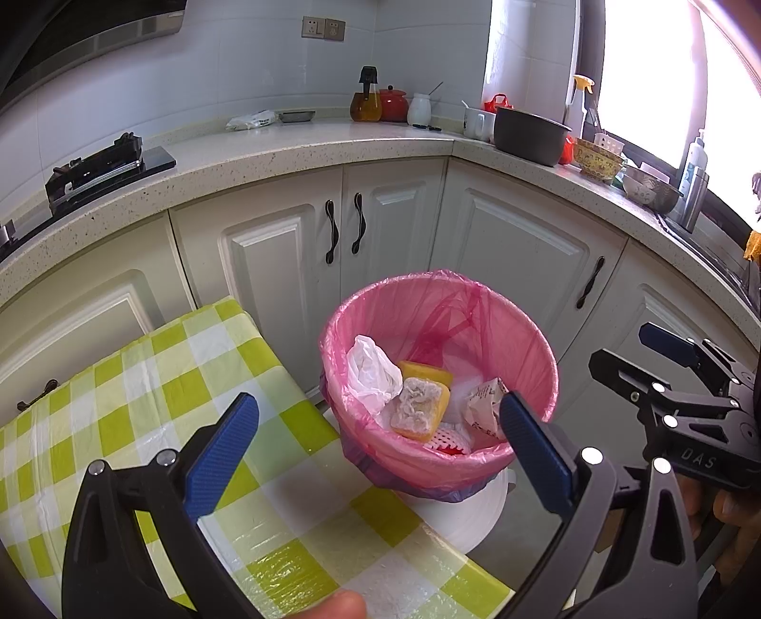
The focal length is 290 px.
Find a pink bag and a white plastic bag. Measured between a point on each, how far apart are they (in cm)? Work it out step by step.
Pink bag: at (442, 319), depth: about 38.8 cm
White plastic bag: at (374, 377), depth: about 27.8 cm
Offset across the image: about 10.5 cm
Depth offset = 38.8 - 27.8 = 11.0 cm
Total distance = sqrt(offset across the image^2 + depth offset^2) = sqrt(10.5^2 + 11.0^2) = 15.2 cm
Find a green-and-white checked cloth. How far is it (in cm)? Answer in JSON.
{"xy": [299, 527], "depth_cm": 19.3}
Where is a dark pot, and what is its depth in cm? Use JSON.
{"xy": [521, 134], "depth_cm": 47.0}
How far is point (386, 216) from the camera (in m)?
0.606
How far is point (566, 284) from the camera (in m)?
0.536
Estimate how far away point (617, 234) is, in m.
0.404
